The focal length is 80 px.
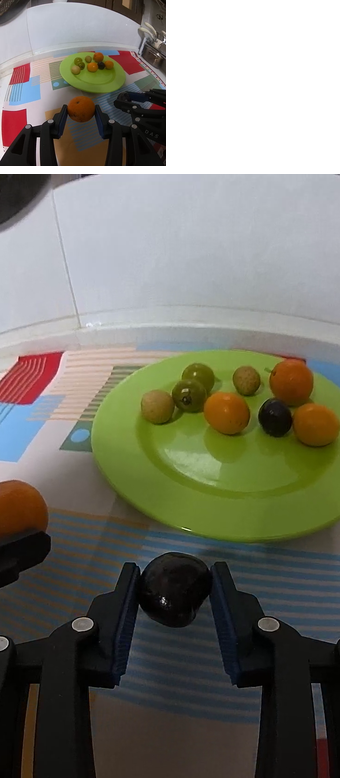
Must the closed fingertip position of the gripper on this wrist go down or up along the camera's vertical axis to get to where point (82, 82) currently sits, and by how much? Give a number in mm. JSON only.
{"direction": "up", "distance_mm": 42}

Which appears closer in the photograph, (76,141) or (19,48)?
(76,141)

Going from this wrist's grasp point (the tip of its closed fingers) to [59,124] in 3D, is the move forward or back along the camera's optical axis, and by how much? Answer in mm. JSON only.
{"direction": "back", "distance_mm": 55}

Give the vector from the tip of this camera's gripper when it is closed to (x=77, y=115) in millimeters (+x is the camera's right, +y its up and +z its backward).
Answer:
(-4, 0, 34)

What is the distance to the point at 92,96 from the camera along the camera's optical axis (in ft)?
0.630

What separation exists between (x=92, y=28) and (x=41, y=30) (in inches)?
8.42

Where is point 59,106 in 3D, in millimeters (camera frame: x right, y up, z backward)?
(-53, -54, -167)

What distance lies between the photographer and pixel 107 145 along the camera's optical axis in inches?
4.34

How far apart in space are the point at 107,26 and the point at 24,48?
38.3 centimetres

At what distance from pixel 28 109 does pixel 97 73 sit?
228 mm

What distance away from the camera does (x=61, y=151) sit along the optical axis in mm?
98

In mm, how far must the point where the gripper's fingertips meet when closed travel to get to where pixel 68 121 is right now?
48

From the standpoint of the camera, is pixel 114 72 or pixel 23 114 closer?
pixel 23 114

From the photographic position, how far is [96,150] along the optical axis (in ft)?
0.340

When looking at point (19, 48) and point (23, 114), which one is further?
point (19, 48)

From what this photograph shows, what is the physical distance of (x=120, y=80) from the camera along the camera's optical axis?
0.721ft

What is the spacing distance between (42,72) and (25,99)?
4.52 inches

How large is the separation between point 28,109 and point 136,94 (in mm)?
244

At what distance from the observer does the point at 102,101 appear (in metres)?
0.184

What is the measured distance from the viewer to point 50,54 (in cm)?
28.6

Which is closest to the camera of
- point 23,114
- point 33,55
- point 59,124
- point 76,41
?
point 59,124

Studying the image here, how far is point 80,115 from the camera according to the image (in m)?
0.095

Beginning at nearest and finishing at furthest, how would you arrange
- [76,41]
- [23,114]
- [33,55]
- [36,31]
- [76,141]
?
[76,141] < [23,114] < [36,31] < [33,55] < [76,41]

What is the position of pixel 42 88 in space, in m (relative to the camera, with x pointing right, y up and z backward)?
(-0.112, -0.015, -0.198)

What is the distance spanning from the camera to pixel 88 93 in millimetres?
198

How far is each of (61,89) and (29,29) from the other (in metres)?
0.256

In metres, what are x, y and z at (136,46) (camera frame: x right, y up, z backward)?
(0.418, 0.292, -0.463)
